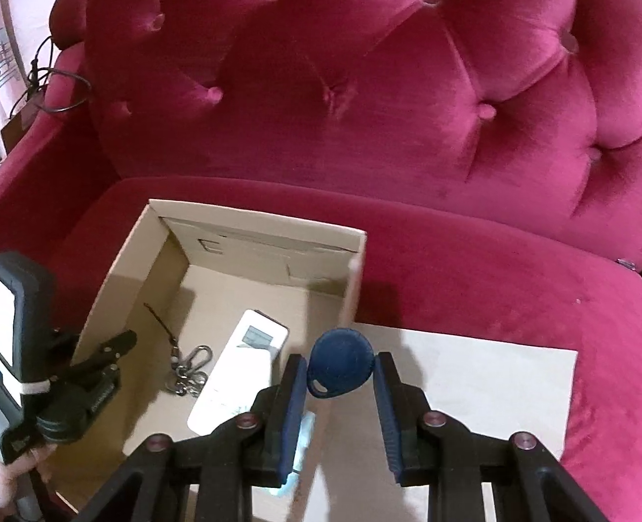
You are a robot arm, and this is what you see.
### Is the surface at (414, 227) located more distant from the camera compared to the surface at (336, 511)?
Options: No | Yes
Yes

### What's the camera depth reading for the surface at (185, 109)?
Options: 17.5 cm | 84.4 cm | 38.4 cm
38.4 cm

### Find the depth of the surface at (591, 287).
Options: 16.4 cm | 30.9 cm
30.9 cm

